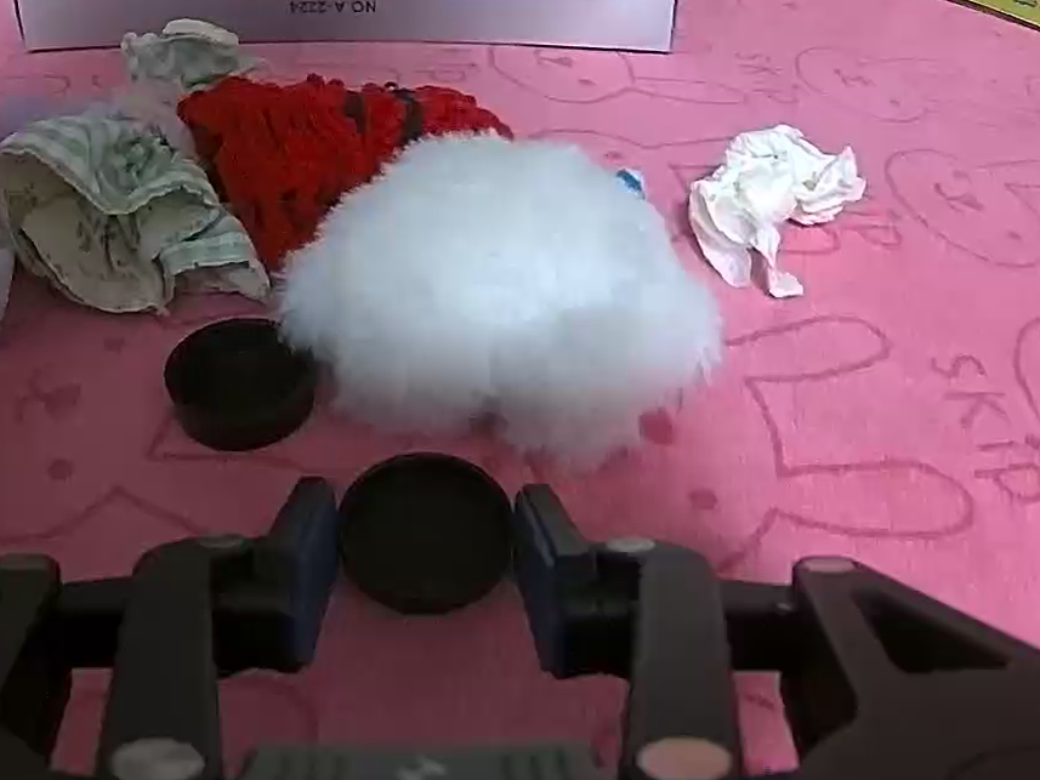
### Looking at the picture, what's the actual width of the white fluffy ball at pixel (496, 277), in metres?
0.08

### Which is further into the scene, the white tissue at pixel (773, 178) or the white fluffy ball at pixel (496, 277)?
white tissue

